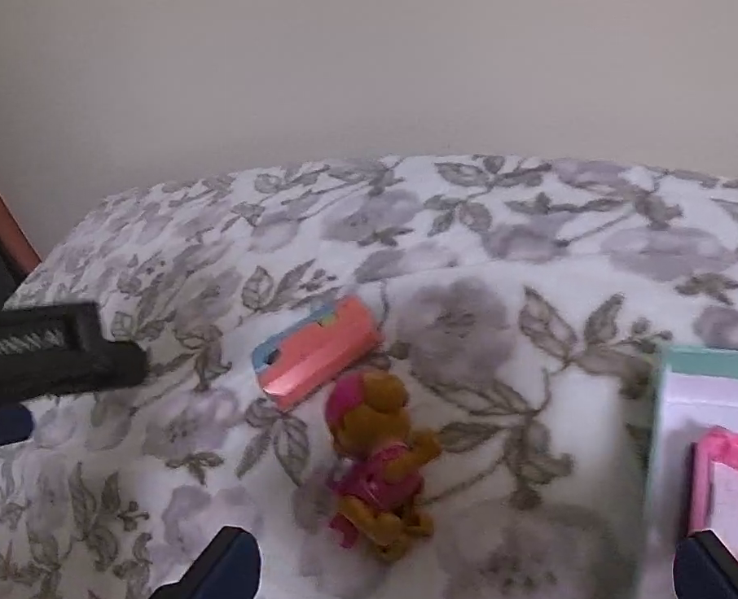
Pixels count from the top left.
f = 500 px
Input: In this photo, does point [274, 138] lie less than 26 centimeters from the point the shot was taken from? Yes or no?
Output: No
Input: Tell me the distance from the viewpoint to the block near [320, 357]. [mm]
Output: 260 millimeters
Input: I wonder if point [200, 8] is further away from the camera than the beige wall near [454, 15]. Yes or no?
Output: Yes
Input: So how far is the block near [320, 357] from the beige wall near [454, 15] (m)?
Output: 0.283 meters
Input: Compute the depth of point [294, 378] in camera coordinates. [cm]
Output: 25.7 centimeters
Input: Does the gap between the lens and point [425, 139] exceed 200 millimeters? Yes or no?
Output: Yes
